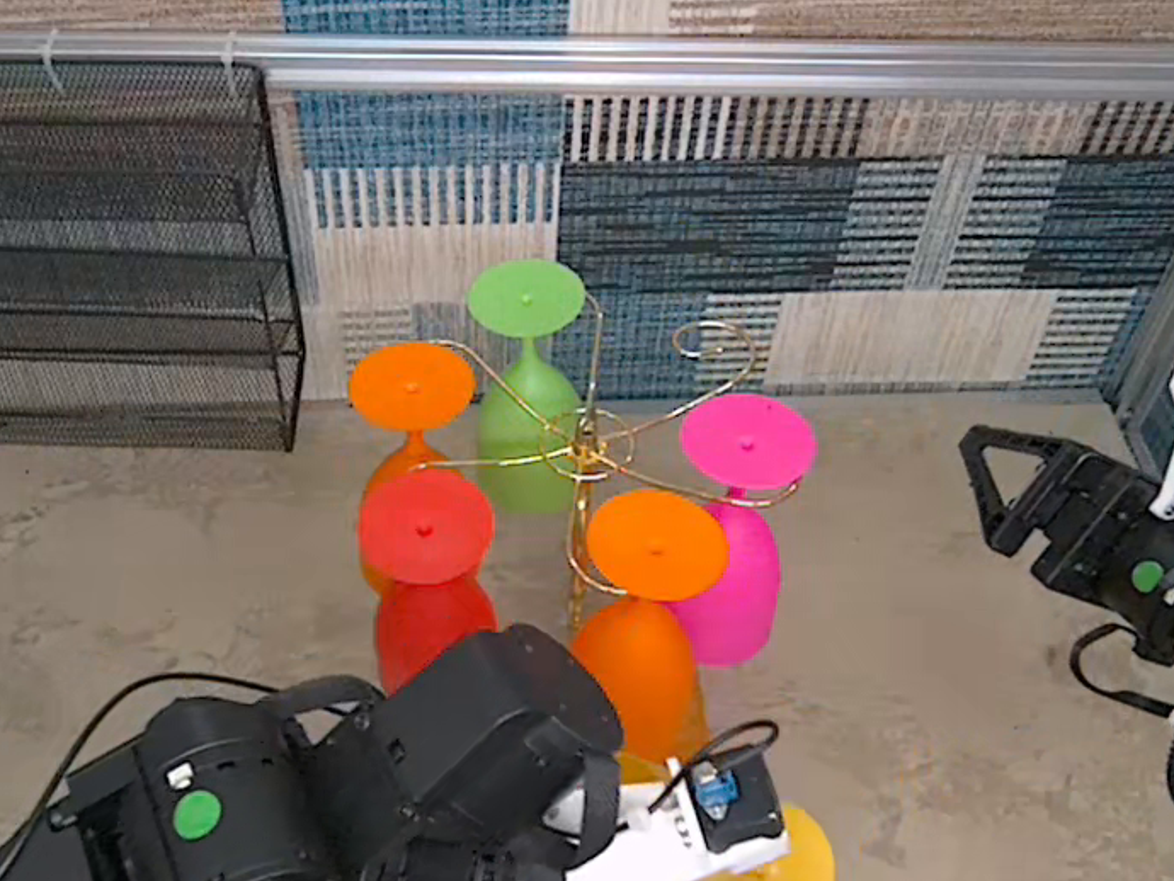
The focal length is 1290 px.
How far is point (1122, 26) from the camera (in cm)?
98.8
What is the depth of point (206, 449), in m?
1.212
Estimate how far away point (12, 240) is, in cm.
112.3
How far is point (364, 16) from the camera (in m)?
0.969
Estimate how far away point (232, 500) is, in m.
1.202
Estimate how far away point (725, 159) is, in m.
1.080
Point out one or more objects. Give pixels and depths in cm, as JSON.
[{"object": "black wire mesh shelf", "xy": [45, 254], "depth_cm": 112.7}, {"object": "green wine glass", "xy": [526, 463], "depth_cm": 77.3}]
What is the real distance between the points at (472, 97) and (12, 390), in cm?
52.8
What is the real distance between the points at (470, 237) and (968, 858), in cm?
64.5
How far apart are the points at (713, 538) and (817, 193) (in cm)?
52.4
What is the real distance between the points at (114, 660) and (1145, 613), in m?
0.766
